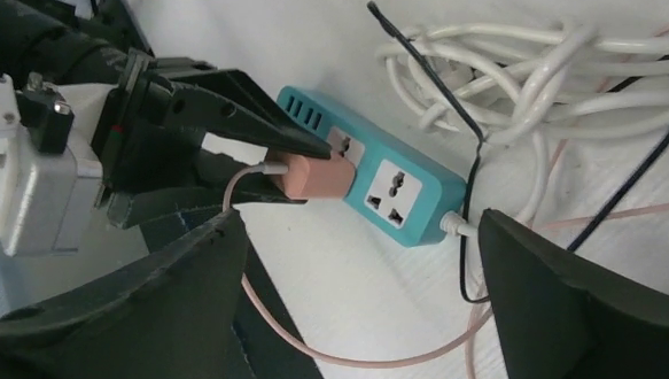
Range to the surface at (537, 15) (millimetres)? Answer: The camera is 289 millimetres from the surface at (537, 15).
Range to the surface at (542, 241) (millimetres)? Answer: The camera is 111 millimetres from the surface at (542, 241).
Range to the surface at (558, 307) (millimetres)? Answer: The camera is 89 millimetres from the surface at (558, 307).
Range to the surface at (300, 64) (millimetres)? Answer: The camera is 411 millimetres from the surface at (300, 64).
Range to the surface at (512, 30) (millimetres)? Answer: The camera is 275 millimetres from the surface at (512, 30).
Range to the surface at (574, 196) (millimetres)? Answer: The camera is 271 millimetres from the surface at (574, 196).
